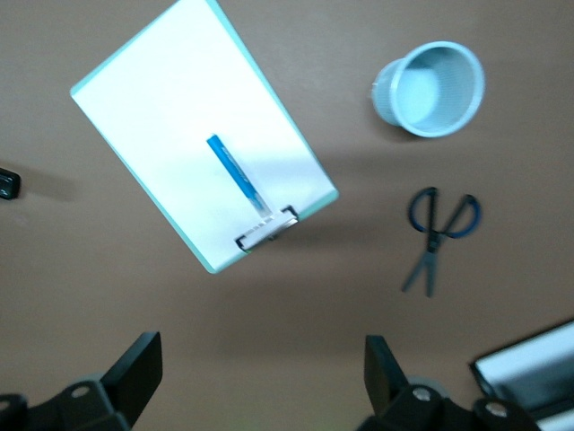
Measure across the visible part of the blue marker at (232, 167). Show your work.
Actual span: about 12.9 cm
Edges: (211, 138), (267, 216)
Span in the image = sqrt((267 - 211)^2 + (216 - 138)^2) = 96 px
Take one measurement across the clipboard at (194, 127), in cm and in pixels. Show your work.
Actual span: about 30.0 cm
Edges: (135, 36), (263, 235)
Span in the image = sqrt((263 - 135)^2 + (235 - 36)^2) = 237 px
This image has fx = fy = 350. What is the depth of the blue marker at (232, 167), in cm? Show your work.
Distance = focal length * actual span / span in the image = 350 * 12.9 / 96 = 47.0 cm
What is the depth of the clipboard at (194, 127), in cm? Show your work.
Distance = focal length * actual span / span in the image = 350 * 30.0 / 237 = 44.3 cm
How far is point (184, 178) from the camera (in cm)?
47.4
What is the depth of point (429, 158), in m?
0.456
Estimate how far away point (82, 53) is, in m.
0.434
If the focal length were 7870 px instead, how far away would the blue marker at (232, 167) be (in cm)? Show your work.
Distance = focal length * actual span / span in the image = 7870 * 12.9 / 96 = 1057.5 cm
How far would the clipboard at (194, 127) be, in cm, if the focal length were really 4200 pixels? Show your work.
Distance = focal length * actual span / span in the image = 4200 * 30.0 / 237 = 531.6 cm
